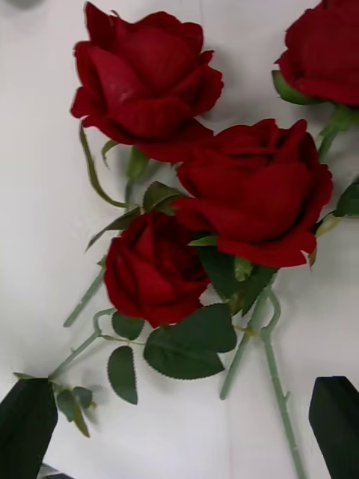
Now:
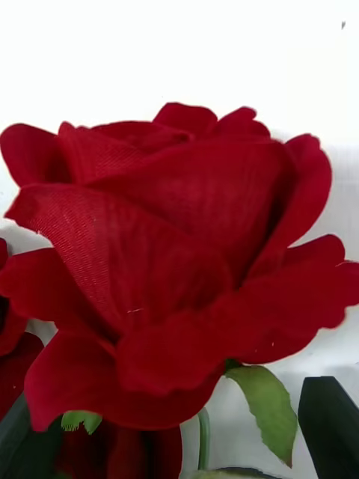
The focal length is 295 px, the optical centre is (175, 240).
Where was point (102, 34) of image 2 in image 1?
out of view
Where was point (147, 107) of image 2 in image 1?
out of view
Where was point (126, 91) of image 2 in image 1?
out of view
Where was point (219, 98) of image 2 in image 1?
out of view
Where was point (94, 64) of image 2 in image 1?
out of view
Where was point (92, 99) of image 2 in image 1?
out of view
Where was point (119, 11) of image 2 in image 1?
out of view
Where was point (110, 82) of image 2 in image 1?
out of view
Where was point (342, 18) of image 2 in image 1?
out of view
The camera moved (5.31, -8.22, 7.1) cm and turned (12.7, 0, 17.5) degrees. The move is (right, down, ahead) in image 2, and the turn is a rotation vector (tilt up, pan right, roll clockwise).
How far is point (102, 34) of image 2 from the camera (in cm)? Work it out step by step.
Same point in image 1: out of view, so can't triangulate
Depth ≈ 11.5 cm
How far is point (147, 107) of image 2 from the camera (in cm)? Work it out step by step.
Same point in image 1: out of view, so can't triangulate
Depth ≈ 11.4 cm
